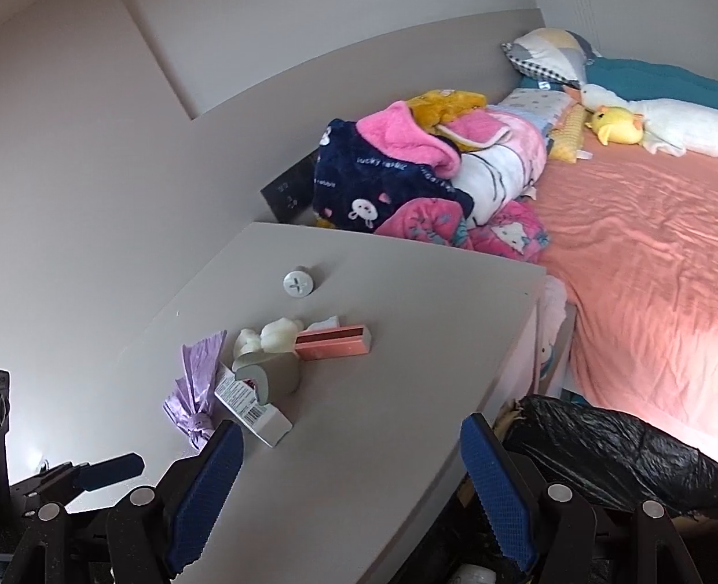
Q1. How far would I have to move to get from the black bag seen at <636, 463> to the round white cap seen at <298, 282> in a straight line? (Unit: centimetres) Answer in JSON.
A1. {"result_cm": 39.8}

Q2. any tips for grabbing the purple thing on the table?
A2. It looks thin and crinkly, so pinch it gently at the gathered knot rather than at the loose ends.

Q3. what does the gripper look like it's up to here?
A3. It seems to be getting ready to pick up or tidy small items on the grey surface, though nothing is in its grasp yet.

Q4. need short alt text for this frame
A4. Two blue-padded gripper fingers over a grey tabletop with small items, beside a bed with a coral sheet and plush toys.

